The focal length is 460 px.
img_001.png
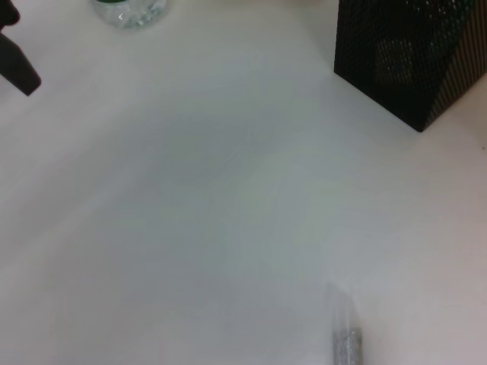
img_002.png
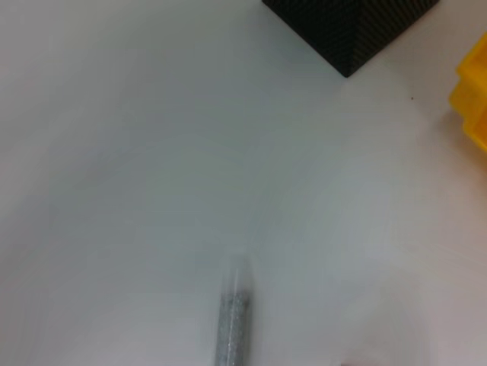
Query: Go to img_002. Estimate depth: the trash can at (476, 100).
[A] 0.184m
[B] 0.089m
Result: A
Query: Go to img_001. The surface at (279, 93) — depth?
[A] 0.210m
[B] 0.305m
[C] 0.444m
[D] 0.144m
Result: B
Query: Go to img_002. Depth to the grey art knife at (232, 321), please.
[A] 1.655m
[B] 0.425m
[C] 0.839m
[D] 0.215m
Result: D
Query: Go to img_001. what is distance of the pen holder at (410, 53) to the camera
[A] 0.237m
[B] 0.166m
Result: A
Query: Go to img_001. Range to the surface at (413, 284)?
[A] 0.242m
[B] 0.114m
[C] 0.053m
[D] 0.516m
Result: A
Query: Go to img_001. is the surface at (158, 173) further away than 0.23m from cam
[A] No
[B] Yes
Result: B
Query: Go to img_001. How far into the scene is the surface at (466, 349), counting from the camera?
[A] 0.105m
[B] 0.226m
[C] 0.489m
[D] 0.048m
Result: B
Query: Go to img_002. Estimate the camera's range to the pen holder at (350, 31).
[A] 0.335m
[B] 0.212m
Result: B
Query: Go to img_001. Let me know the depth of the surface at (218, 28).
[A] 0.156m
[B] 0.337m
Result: B
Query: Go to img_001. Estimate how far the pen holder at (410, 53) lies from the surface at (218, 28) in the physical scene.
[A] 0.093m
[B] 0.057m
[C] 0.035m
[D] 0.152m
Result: D
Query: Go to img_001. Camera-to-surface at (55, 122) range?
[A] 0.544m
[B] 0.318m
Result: B
